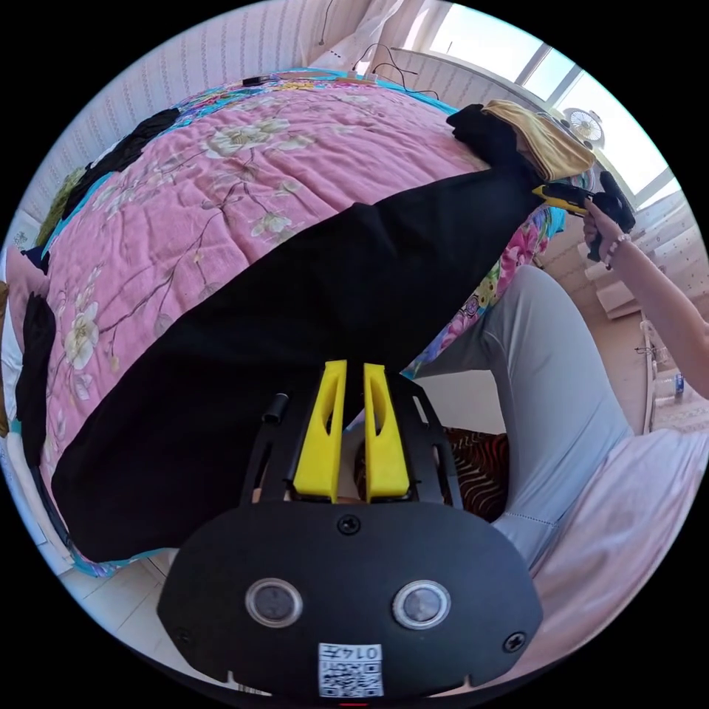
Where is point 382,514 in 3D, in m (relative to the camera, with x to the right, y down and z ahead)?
(0.007, 0.041, 0.048)

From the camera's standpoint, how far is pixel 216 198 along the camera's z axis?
0.603 feet

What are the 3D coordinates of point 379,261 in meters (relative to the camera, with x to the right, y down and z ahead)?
(0.023, -0.101, 0.192)

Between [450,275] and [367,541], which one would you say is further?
[450,275]

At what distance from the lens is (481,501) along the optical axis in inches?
9.73

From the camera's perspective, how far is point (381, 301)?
0.639 feet

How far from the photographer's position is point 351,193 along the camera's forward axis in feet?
0.683

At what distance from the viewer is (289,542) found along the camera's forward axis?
0.041 m

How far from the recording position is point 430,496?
5.8cm

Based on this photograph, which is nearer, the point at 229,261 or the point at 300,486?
the point at 300,486

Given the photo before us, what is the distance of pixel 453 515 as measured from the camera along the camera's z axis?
47mm

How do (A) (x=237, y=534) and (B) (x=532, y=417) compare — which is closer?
(A) (x=237, y=534)

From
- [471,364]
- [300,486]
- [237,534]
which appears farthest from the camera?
[471,364]

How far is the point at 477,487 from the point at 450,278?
307 millimetres

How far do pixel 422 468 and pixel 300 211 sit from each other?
10.11 inches

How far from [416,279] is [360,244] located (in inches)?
2.73

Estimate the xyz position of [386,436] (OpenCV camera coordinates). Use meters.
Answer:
(0.012, 0.029, 0.078)

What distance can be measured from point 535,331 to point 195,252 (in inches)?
18.21

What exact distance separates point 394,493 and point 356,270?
0.179 meters

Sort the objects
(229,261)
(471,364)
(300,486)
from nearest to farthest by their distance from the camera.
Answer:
1. (300,486)
2. (229,261)
3. (471,364)

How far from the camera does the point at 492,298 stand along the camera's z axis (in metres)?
0.302

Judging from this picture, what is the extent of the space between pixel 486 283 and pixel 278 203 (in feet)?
1.030

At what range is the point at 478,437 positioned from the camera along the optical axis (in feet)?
1.094
